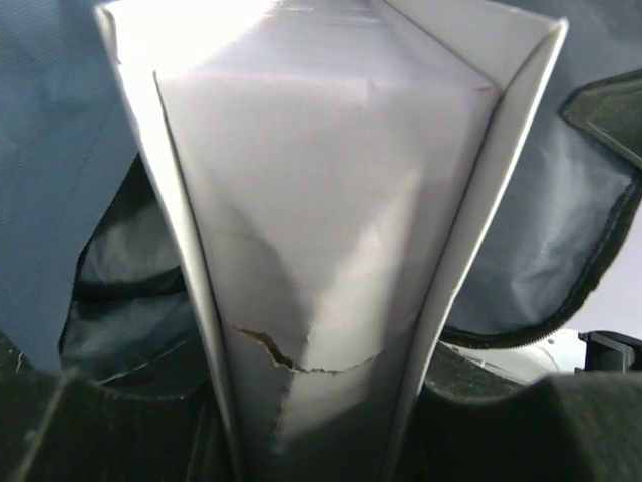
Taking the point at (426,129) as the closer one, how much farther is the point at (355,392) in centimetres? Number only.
2.5
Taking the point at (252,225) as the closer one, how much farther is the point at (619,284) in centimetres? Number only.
53.0
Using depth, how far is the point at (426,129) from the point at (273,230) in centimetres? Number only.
2.8
